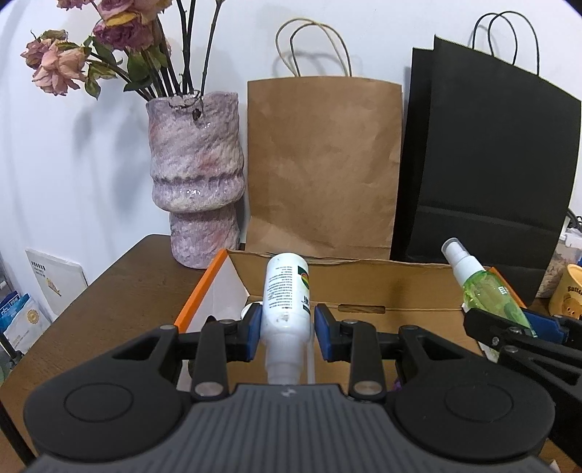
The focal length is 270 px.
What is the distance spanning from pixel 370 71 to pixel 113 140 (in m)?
0.488

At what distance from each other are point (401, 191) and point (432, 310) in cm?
16.2

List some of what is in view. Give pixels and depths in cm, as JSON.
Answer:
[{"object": "white bottle", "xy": [286, 297], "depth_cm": 14.8}, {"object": "brown paper bag", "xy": [324, 160], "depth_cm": 32.9}, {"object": "brown table", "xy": [109, 291], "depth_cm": 32.6}, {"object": "open cardboard box", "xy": [363, 281], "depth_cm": 30.2}]

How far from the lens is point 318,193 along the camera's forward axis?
345 millimetres

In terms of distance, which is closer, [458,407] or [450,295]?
[458,407]

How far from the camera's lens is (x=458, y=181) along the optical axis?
264 millimetres

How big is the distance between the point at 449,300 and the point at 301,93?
32.7 cm

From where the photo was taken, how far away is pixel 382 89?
28.5 centimetres

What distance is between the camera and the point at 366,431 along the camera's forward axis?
44mm

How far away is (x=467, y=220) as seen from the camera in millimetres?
280

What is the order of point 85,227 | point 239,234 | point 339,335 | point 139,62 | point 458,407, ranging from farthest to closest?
point 85,227 → point 239,234 → point 139,62 → point 339,335 → point 458,407

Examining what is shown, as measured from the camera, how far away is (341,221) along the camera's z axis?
0.349 metres

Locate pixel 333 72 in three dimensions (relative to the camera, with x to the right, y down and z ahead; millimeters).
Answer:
(63, -245, 331)

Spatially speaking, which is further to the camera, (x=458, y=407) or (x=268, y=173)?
(x=268, y=173)

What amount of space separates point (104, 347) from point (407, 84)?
51.9 cm

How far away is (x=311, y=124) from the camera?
320 millimetres

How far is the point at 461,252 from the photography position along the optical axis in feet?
0.587

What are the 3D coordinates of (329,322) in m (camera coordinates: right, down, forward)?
(0.017, 0.034, 0.113)
